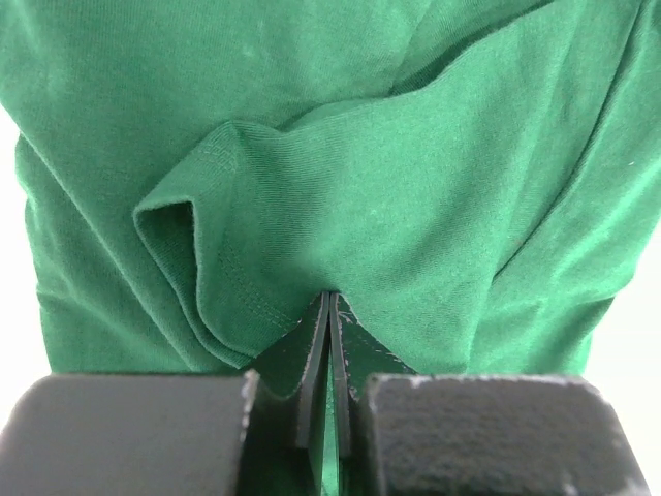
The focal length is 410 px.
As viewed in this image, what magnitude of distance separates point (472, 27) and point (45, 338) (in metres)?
0.181

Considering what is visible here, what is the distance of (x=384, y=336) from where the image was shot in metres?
0.166

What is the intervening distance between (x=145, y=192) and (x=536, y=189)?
144 millimetres

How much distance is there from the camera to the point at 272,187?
5.47 inches

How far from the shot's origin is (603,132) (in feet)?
0.489

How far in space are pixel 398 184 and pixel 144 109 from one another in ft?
0.283

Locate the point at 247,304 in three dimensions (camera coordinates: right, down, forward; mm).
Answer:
(-32, 18, 150)

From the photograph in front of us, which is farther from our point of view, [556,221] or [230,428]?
[556,221]

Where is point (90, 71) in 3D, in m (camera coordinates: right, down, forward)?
(-0.071, -0.054, 0.117)

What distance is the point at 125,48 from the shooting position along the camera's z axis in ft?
0.385

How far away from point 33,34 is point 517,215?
16.9 cm

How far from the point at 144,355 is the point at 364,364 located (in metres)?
0.107

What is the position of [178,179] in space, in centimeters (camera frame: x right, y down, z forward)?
(-4.8, -2.3, 12.4)

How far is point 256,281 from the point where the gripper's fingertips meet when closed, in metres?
0.028

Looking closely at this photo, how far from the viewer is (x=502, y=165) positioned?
14.6 centimetres

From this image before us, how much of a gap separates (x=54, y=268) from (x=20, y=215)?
0.020m

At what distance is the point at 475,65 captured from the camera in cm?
13.2

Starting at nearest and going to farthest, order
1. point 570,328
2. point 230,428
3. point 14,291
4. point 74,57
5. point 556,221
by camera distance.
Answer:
1. point 230,428
2. point 74,57
3. point 14,291
4. point 556,221
5. point 570,328

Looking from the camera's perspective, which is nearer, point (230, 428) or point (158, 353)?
point (230, 428)

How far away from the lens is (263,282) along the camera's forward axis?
150 millimetres

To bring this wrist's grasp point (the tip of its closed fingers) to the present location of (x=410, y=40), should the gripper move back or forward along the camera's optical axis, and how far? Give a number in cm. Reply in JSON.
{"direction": "back", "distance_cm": 2.2}

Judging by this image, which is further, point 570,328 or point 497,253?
point 570,328

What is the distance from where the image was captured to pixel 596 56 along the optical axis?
140mm

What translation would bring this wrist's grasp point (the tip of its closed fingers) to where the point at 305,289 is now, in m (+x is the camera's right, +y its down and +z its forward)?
(-0.009, -0.004, 0.003)

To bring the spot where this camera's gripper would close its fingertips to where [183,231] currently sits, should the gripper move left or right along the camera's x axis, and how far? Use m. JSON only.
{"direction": "left", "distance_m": 0.050}

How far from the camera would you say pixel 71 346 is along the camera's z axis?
0.149m

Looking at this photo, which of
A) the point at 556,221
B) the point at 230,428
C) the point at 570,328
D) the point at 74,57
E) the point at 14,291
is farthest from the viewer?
the point at 570,328
